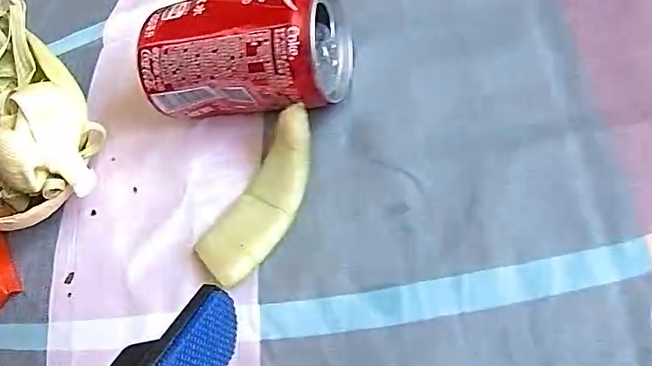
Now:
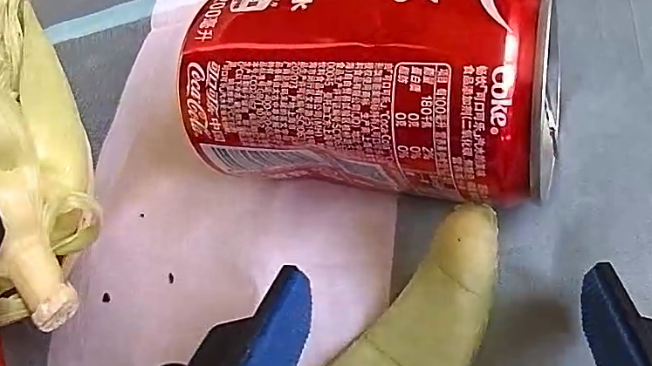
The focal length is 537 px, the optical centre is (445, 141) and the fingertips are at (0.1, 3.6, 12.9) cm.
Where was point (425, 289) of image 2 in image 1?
[276, 157]
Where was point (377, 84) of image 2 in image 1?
[236, 45]
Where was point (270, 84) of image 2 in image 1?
[186, 54]
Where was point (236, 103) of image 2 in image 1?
[169, 66]
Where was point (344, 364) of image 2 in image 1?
[235, 207]
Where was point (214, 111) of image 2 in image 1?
[157, 73]
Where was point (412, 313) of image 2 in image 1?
[269, 171]
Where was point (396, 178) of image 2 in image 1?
[255, 96]
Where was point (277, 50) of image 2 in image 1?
[189, 36]
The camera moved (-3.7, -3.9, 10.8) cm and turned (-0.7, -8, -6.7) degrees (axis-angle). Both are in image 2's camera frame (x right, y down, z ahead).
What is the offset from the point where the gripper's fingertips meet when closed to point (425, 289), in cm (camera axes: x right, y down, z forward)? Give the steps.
Match in image 1: (276, 157)
Lens distortion: small
Corrected for the turn = (276, 157) rotated by (0.7, 8, 6.7) degrees = (355, 135)
Shift in y = 135 - 289 = -154 px
Pixels from centre = 135 - 141 = -6 px
Depth = (focal length × move down - pixels from centre × move ahead) / shift = (537 × (-3.9) - (-6) × 10.8) / (-154) = (-2094.3 - (-64.8)) / (-154) = -2029.5 / (-154) = 13.2 cm
Right of the camera = (x - centre x) × depth / focal length = (425 - 445) × 13.2 / 537 = -0.5 cm
Down from the camera = (y - centre y) × depth / focal length = (289 - 141) × 13.2 / 537 = 3.6 cm
From the fingertips = (right, down, depth) - fingertips = (-0.5, 3.6, 13.2) - (0.1, 3.6, 12.9) = (-0.6, 0.0, 0.3) cm
If I closed now, would that point be between the fingertips? yes
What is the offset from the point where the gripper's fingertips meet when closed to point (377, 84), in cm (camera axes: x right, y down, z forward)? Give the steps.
Match in image 1: (236, 45)
Lens distortion: too large to triangulate
Estimated depth ≈ 11.1 cm
Right of the camera = (x - centre x) × depth / focal length = (377 - 445) × 11.1 / 537 = -1.4 cm
Down from the camera = (y - centre y) × depth / focal length = (84 - 141) × 11.1 / 537 = -1.2 cm
From the fingertips = (right, down, depth) - fingertips = (-1.4, -1.2, 11.1) - (0.1, 3.6, 12.9) = (-1.5, -4.8, -1.8) cm
If I closed now, would that point be between the fingertips? no
